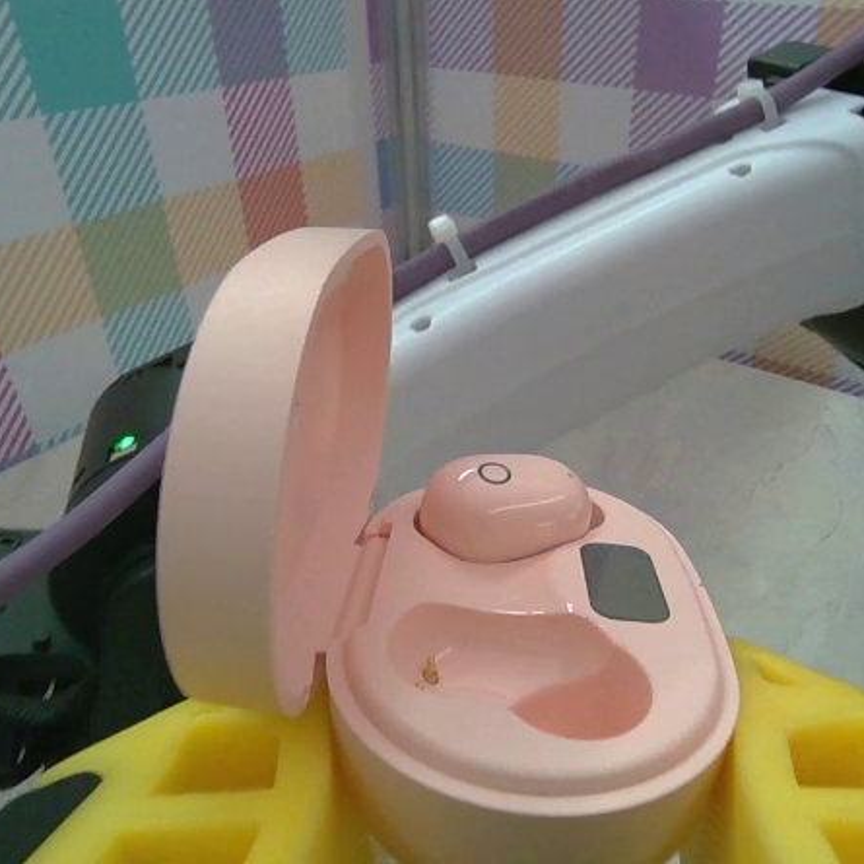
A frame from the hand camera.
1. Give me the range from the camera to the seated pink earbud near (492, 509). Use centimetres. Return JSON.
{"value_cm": 8.8}
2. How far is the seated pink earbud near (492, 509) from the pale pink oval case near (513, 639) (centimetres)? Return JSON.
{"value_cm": 1.6}
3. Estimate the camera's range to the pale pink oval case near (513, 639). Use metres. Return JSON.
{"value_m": 0.076}
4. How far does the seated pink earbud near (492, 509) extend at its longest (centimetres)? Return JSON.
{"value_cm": 2.1}
